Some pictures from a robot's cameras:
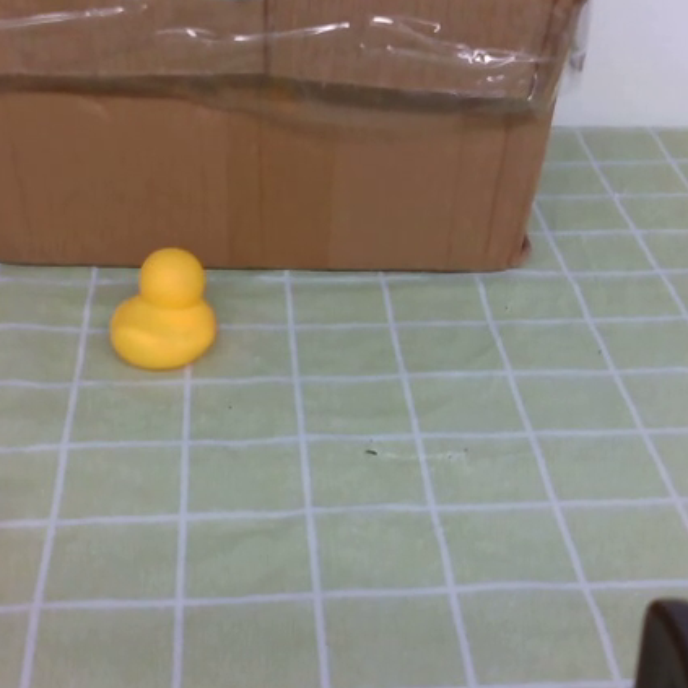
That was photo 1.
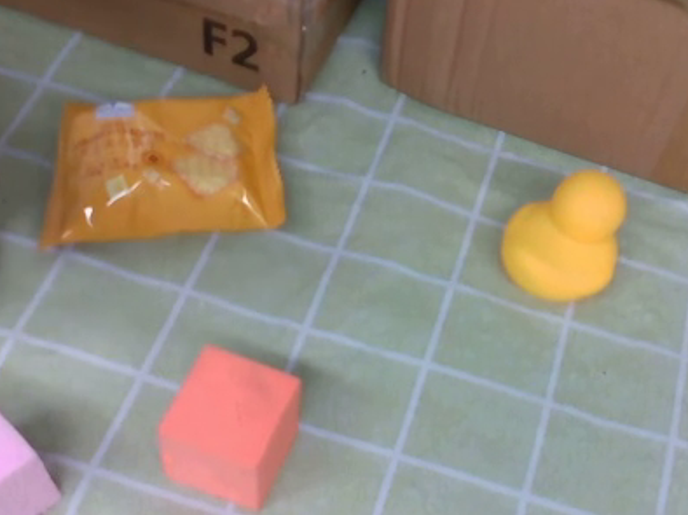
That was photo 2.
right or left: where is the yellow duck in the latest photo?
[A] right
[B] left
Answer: [A] right
